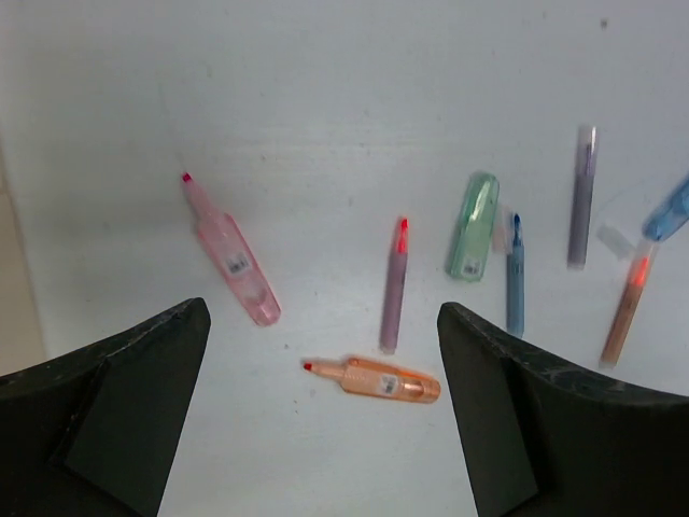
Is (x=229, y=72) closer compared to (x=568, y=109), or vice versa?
(x=229, y=72)

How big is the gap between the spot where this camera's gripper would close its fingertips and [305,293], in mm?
167

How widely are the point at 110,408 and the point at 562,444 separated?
8.7 centimetres

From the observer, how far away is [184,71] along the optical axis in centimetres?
27.1

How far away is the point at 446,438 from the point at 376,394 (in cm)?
9.1

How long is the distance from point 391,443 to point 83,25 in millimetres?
372

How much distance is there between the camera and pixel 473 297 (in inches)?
13.78

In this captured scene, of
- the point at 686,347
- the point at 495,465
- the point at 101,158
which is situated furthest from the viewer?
the point at 686,347

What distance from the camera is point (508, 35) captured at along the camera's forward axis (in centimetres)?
31.8

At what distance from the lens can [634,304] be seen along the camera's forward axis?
38.2 centimetres

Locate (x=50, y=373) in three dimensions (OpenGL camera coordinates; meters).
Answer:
(-0.057, -0.022, -0.083)

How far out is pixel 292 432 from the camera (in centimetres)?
33.2

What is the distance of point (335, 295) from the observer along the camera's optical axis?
1.054 ft

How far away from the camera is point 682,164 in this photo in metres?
0.38

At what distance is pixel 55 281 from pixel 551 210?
0.38 meters

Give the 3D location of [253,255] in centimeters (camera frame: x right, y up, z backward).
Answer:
(-5.9, 0.5, -29.9)

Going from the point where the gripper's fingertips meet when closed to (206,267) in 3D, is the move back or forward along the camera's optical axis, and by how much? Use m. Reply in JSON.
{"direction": "forward", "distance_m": 0.146}

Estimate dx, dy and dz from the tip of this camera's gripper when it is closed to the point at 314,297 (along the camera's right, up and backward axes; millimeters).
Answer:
(-11, -10, -168)

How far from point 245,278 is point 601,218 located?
30.8 cm

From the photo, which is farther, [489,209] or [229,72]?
[489,209]

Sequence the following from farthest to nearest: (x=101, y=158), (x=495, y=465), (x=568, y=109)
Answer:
1. (x=568, y=109)
2. (x=101, y=158)
3. (x=495, y=465)

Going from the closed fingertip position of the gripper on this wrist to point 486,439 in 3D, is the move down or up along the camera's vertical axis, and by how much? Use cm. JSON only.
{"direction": "down", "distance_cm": 2.6}

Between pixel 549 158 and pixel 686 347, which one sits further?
pixel 686 347

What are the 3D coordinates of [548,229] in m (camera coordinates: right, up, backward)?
(0.180, 0.028, -0.356)

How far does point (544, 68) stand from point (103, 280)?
0.36 meters

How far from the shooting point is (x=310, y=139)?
297 mm

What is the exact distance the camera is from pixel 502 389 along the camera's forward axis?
92 millimetres
